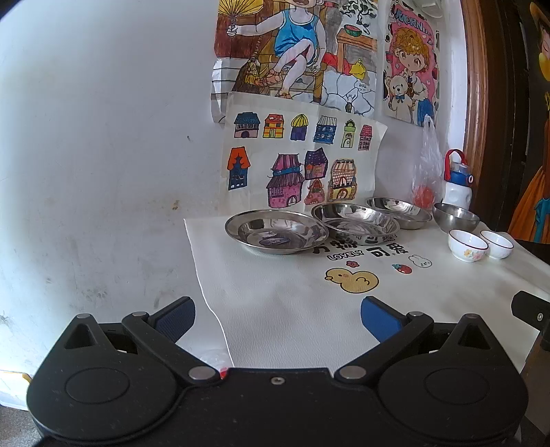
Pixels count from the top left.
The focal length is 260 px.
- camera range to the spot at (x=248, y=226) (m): 0.410
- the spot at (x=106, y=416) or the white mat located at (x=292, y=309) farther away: white mat located at (x=292, y=309)
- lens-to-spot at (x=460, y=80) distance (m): 0.550
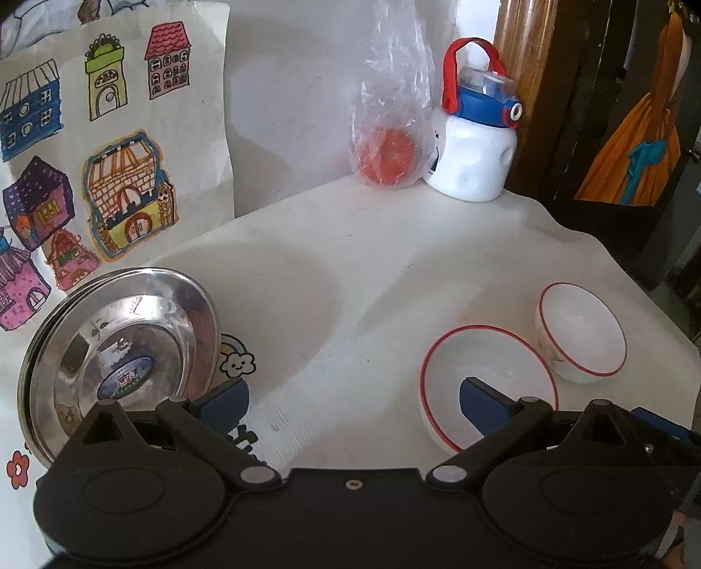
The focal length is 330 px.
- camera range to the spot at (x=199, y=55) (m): 0.181
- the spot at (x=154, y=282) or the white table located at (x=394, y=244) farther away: white table located at (x=394, y=244)
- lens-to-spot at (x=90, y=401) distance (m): 0.159
